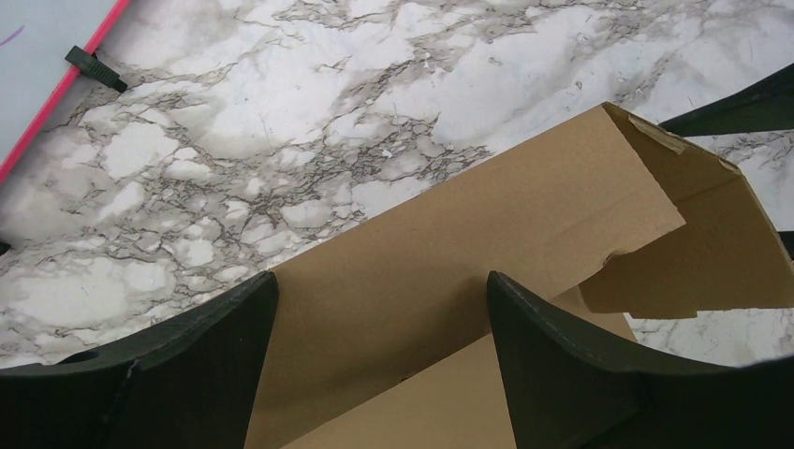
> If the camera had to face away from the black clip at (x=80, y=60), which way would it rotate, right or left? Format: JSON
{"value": "right"}
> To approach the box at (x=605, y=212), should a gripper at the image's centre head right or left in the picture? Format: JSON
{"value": "right"}
